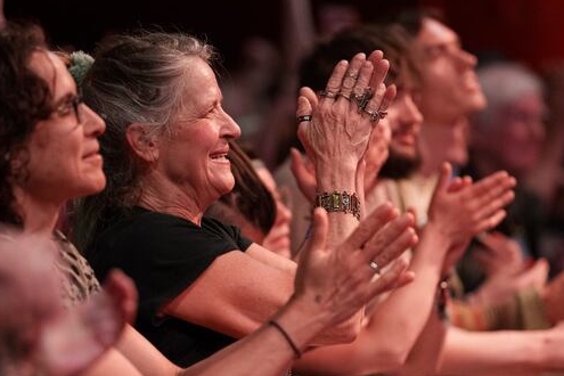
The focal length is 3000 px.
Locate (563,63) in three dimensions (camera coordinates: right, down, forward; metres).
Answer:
(1.24, -0.55, 13.27)

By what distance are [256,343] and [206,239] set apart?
0.76 m

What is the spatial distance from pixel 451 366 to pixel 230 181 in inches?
56.7

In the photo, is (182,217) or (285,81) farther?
(285,81)

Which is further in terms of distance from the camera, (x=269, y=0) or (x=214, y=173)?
(x=269, y=0)

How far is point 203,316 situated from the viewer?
5028 millimetres

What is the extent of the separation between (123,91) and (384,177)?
166 centimetres

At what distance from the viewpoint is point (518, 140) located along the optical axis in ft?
34.1

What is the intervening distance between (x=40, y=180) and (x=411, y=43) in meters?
2.80

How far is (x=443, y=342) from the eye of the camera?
6.62 meters

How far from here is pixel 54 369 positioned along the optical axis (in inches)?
136

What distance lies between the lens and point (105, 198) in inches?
214

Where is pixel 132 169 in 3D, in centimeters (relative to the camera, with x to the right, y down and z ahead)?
(-27, -3, 544)

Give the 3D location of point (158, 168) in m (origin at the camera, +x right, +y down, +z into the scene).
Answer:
(-0.22, -0.04, 5.41)

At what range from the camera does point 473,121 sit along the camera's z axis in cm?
1050

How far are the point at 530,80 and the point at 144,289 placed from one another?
19.5 feet

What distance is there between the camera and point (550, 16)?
14.0 metres

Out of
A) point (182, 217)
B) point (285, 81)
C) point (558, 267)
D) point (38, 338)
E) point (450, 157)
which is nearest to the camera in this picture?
point (38, 338)

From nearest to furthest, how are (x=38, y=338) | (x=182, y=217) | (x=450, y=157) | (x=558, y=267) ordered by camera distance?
(x=38, y=338) → (x=182, y=217) → (x=450, y=157) → (x=558, y=267)

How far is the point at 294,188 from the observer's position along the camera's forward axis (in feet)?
22.9

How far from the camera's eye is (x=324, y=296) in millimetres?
4394

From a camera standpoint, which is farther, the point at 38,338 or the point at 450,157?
the point at 450,157

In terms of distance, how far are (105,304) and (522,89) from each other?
23.5ft
